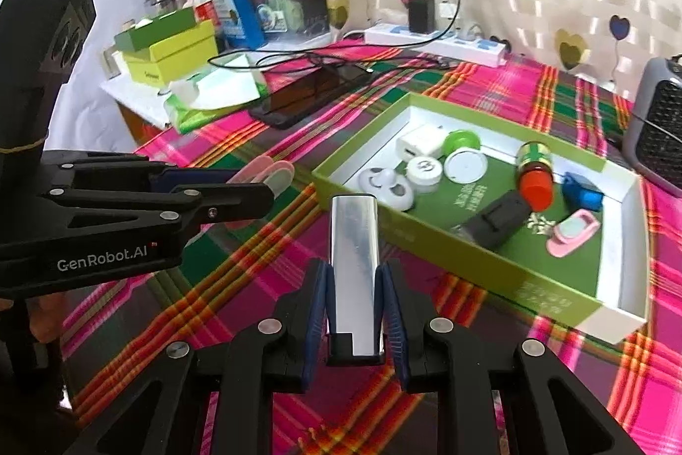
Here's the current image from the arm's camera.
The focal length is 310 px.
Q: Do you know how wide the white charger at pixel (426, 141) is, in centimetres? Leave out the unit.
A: 4.2
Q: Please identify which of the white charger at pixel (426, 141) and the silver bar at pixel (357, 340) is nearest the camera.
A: silver bar
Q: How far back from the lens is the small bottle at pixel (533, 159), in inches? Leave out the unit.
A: 8.1
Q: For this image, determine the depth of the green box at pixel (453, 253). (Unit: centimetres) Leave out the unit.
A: 16.6
